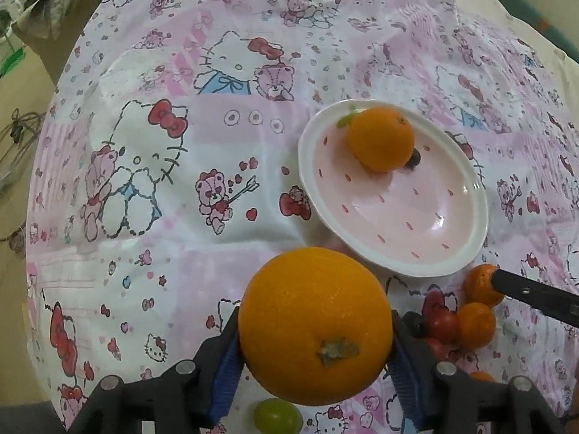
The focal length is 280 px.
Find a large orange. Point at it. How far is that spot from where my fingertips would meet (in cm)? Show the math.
Where the fingertips would meet: pixel (314, 316), depth ~ 13.1 cm
Large orange: pixel (314, 312), depth ~ 8.4 cm
Forward = object depth - fingertip depth = 8.4 - 13.1 = -4.7 cm
Right of the fingertips ~ 0.0 cm
Down from the fingertips ~ -1.4 cm
Total distance = sqrt(forward**2 + right**2 + down**2) = sqrt((-4.7)**2 + 0.0**2 + (-1.4)**2) = 4.9 cm
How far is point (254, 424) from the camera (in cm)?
15.7
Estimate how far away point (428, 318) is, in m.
0.211
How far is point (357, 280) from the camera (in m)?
0.094
